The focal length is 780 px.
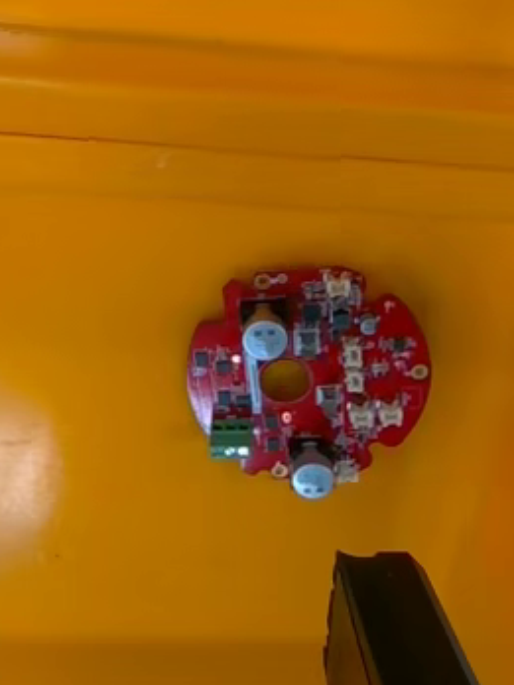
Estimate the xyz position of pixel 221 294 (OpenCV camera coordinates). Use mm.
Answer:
(-13, -18, 290)

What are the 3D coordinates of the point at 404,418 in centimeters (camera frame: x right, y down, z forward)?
(5.5, 2.8, 31.2)

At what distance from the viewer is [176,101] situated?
7.51 inches

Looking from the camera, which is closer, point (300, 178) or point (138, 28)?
point (300, 178)

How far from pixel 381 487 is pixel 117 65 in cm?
21.3

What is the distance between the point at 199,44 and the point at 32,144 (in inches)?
3.22

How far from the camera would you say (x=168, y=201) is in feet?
0.884

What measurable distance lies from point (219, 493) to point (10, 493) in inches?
3.35

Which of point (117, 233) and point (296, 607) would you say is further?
point (296, 607)

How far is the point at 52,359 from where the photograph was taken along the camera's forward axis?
11.47 inches

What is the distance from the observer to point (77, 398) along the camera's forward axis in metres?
0.302

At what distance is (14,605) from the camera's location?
1.134 ft

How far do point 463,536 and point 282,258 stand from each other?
6.19 inches

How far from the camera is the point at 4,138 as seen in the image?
188 mm

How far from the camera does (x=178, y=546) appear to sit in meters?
0.344

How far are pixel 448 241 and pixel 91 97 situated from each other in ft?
0.516

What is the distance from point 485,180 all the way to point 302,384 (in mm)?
120

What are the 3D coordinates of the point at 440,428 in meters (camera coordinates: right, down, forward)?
(0.073, 0.033, 0.335)

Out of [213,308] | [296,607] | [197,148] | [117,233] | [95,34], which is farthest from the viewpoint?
[296,607]

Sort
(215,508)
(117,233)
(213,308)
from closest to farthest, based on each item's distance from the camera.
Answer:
(117,233) < (213,308) < (215,508)

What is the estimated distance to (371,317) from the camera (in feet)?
0.940

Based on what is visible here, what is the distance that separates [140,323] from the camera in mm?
291

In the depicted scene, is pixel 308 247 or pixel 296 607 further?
pixel 296 607
